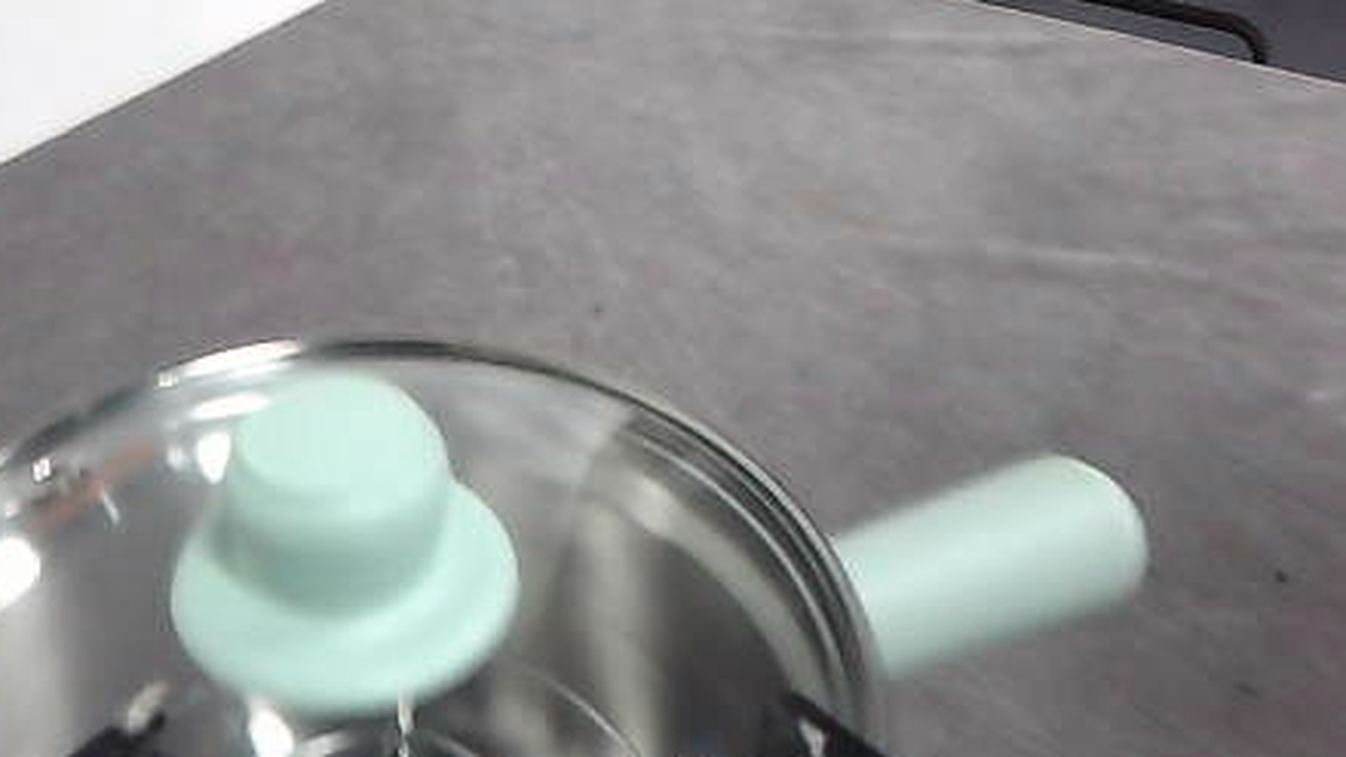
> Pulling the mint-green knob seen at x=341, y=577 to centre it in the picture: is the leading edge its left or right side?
right
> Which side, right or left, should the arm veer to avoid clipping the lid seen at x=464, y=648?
right
